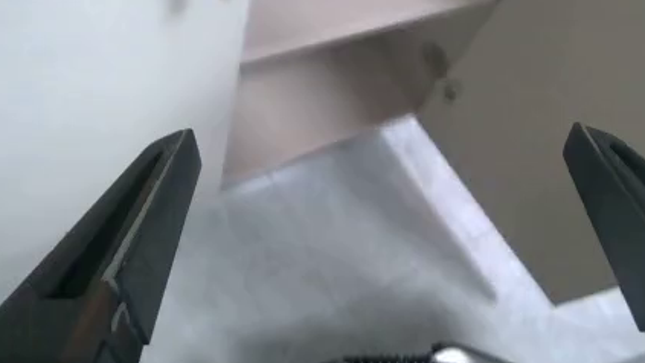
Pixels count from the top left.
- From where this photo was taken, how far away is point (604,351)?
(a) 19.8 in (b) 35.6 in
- b
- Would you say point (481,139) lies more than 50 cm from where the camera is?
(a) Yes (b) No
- a
